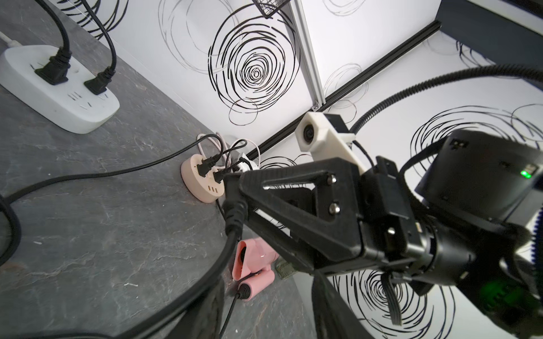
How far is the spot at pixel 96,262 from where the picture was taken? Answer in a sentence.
The distance from the camera to the spot at pixel 96,262 is 199 mm.
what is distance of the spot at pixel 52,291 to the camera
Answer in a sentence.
The spot at pixel 52,291 lies at roughly 162 mm from the camera.
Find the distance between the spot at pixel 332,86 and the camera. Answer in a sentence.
From the look of it, the spot at pixel 332,86 is 815 mm from the camera.
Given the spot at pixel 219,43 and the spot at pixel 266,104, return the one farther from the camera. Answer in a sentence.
Ranking the spot at pixel 219,43 and the spot at pixel 266,104 by depth, the farther comes out as the spot at pixel 266,104.
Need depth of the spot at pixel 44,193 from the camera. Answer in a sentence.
The depth at the spot at pixel 44,193 is 192 mm.
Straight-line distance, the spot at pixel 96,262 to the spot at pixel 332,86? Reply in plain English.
Straight-line distance, the spot at pixel 96,262 to the spot at pixel 332,86: 878 mm.
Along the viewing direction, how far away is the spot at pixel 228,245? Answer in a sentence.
The spot at pixel 228,245 has a depth from the camera of 99 mm.
